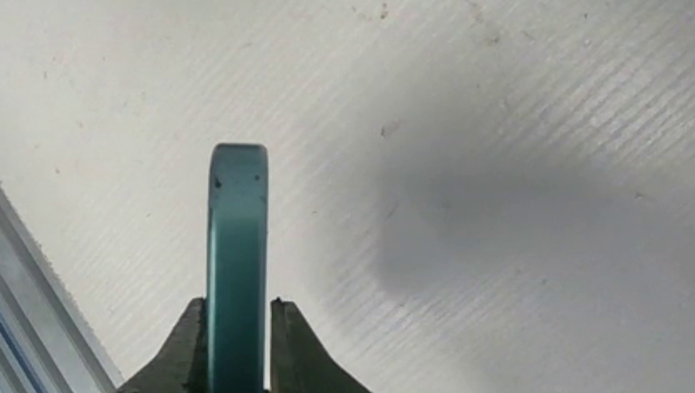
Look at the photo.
1. Checking: how far is the surface at [349, 207] from my camera right now (cm)?
About 28.7 centimeters.
2. Checking: how far is the surface at [654, 29] from my camera right now (cm)?
About 23.7 centimeters.
3. Checking: how far is the surface at [350, 134] from my camera right now (cm)?
About 28.5 centimeters.
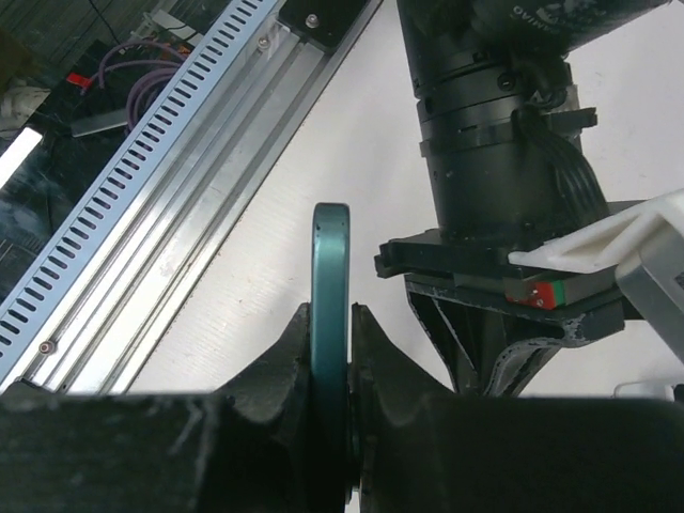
4. Checking: how far is the surface at [87, 248] from my camera right now (cm)?
About 40.9 centimeters.
5. Checking: how far is the surface at [385, 111] from my camera right now (cm)?
About 47.8 centimeters.
6. Checking: how far is the surface at [563, 379] from my camera right now (cm)?
About 45.8 centimeters.
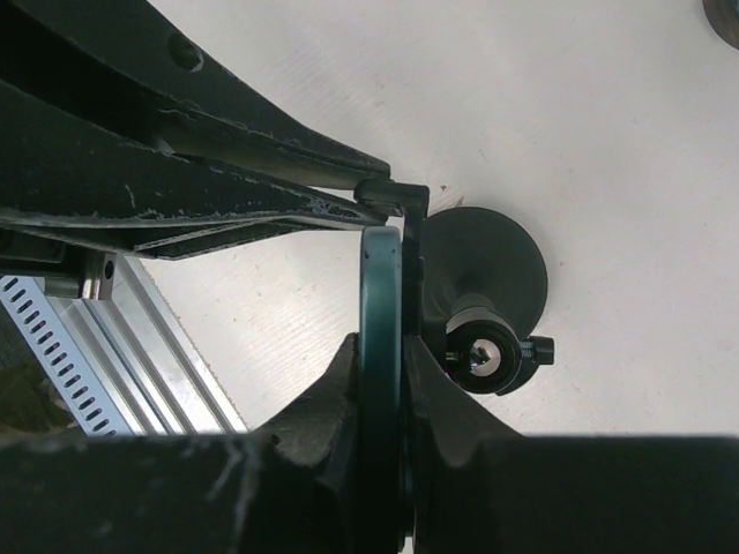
7. Checking: how far is the surface at [647, 305] from my camera right now (cm)?
About 34.3 centimeters.
8. Checking: how far is the surface at [637, 301] from my camera right now (cm)?
About 34.4 centimeters.
9. Checking: how far is the surface at [87, 185] from my camera right now (cm)?
About 9.9 centimeters.
